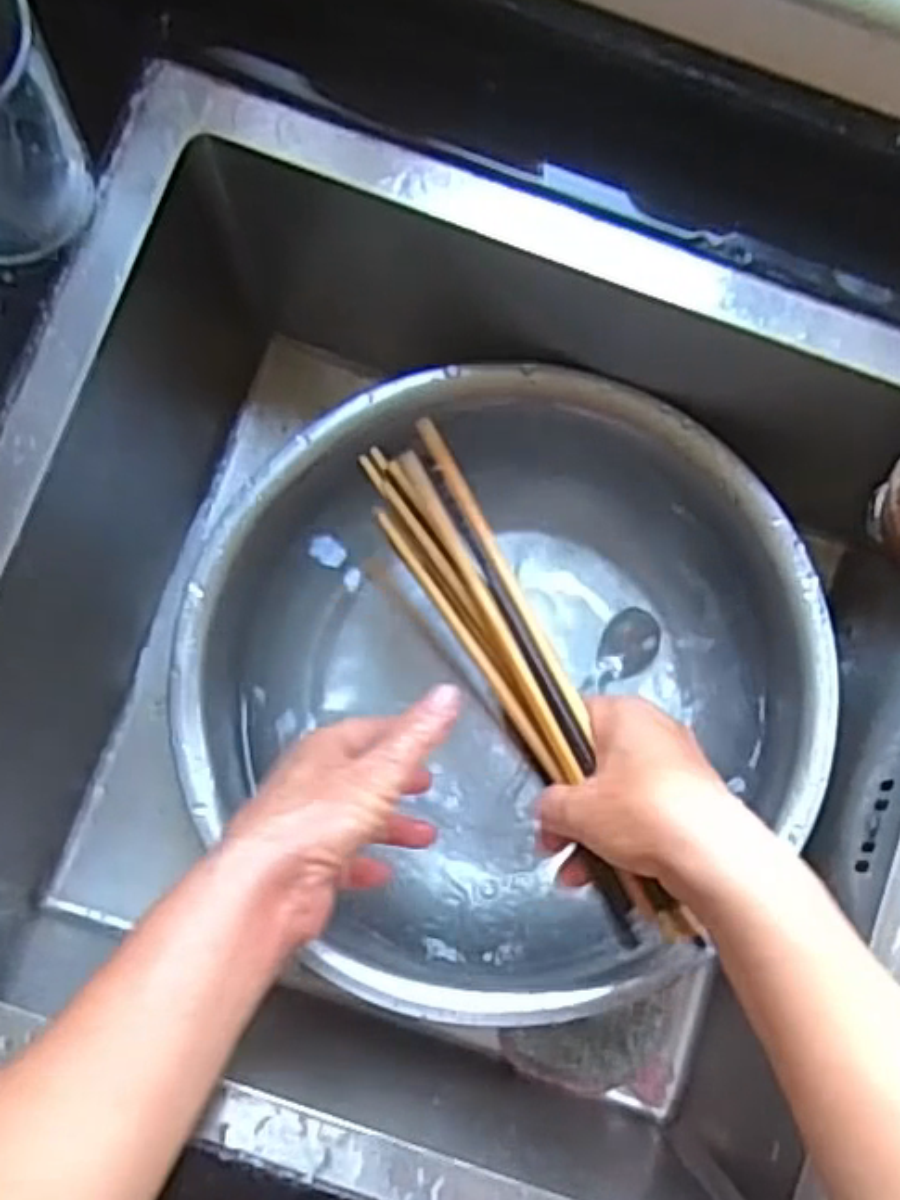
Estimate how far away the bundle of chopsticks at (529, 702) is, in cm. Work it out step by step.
Endpoints: (418, 420), (697, 944)
Real size ≈ 27.8 cm
Size in the image = √((697 − 418)² + (944 − 420)²) = 594 px
Focal length ≈ 1090 px
Depth = focal length × real size / size in the image = 1090 × 27.8 / 594 = 51.0 cm
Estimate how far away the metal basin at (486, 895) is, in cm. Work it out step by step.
Endpoints: (168, 693), (838, 693)
Real size ≈ 37.2 cm
Size in the image = 838 − 168 = 670 px
Depth = focal length × real size / size in the image = 1090 × 37.2 / 670 = 60.5 cm
